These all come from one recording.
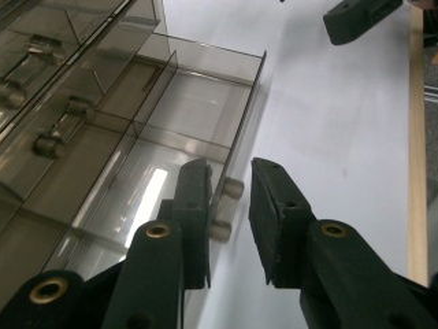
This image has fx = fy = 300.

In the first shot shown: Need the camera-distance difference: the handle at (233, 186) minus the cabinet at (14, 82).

2.4 inches.

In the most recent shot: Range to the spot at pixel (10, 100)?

3.9 inches.

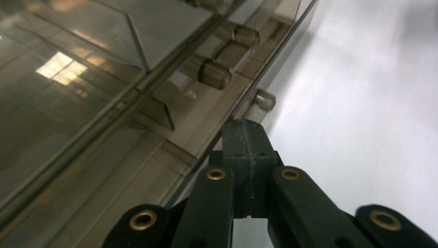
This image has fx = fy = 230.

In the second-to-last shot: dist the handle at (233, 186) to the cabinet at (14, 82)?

4.3 inches.

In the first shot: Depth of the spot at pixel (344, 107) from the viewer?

8.8 inches.

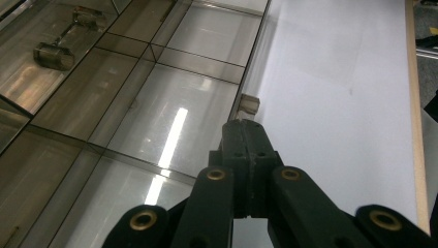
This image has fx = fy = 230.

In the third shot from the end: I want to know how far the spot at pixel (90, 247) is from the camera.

6.2 inches.

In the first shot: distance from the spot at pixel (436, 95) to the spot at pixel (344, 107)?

51.1 inches.

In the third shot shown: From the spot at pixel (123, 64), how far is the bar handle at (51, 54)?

2.7 inches.

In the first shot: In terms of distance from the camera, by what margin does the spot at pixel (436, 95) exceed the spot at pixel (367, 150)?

40.7 inches.

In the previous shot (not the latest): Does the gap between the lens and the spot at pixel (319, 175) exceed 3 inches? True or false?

True.

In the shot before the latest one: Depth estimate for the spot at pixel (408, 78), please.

6.5 inches.

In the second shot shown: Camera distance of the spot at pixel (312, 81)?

6.3 inches.

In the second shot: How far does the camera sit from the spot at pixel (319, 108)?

5.8 inches.

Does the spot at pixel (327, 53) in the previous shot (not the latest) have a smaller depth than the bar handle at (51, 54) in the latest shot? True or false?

False.

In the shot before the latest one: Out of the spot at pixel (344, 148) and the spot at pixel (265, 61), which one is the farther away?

The spot at pixel (265, 61).

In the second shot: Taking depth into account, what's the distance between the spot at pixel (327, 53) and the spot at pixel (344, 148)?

3.2 inches.

